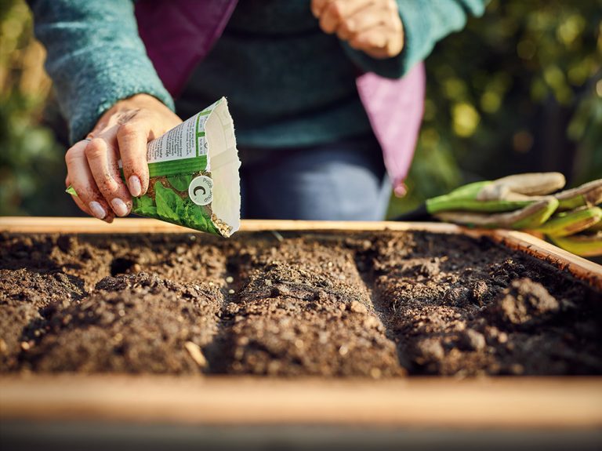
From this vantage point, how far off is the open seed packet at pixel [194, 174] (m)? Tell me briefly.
Maybe 0.547 metres.

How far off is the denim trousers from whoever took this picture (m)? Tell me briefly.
That's 0.854 metres.

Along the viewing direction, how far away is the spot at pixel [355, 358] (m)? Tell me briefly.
That's 0.461 metres.

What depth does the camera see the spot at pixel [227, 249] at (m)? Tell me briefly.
It's roughly 0.685 metres from the lens.

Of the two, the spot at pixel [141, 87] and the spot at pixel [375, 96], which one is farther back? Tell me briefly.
The spot at pixel [375, 96] is the farther one.

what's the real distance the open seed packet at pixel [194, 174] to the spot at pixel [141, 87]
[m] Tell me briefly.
Roughly 0.111 metres in a straight line.

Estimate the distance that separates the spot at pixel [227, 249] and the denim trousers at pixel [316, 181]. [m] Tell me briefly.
Around 0.199 metres, point to point.

